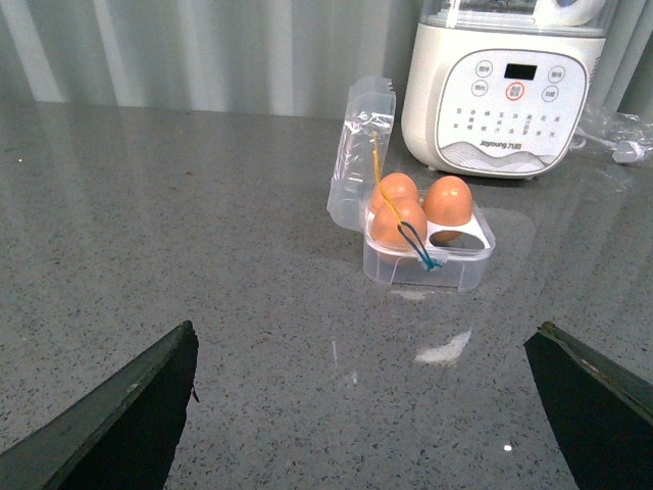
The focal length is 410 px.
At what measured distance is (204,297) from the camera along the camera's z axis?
0.295 meters

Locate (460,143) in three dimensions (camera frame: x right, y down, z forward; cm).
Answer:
(15.3, -12.3, 46.2)

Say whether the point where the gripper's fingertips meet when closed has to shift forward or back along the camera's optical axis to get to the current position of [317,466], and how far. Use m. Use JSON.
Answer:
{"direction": "forward", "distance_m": 0.092}

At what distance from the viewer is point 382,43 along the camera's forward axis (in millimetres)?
668

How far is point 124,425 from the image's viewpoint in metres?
0.069

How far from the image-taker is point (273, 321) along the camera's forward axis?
0.907ft

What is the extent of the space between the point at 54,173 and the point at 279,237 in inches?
12.08

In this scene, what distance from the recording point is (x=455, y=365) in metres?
0.251

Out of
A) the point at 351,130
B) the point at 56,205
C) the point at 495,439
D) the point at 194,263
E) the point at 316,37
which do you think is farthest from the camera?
the point at 316,37

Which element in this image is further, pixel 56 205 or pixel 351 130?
pixel 56 205

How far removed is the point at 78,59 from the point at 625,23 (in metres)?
0.889

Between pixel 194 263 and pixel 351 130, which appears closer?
pixel 351 130

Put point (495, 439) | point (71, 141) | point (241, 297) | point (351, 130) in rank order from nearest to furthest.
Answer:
point (495, 439), point (351, 130), point (241, 297), point (71, 141)

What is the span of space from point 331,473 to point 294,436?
0.026 m

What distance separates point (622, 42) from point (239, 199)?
2.074ft

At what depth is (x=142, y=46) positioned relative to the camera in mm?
692

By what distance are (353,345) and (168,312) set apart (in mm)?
128

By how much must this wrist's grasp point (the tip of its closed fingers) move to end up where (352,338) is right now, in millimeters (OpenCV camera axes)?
(8, 36, 165)

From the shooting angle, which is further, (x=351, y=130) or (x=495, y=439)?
(x=351, y=130)

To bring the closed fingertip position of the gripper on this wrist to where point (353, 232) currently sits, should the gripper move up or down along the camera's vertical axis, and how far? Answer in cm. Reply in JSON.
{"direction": "up", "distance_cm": 3.9}

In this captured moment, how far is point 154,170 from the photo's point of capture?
0.491m

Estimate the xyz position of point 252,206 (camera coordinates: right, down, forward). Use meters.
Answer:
(-0.076, -0.046, 0.420)

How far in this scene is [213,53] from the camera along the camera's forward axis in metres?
0.693

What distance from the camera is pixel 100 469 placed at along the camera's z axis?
64 millimetres

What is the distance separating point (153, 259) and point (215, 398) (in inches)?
6.09

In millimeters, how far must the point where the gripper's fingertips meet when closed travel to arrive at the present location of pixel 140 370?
51

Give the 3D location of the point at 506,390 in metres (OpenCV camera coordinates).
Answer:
(0.106, 0.081, 0.237)
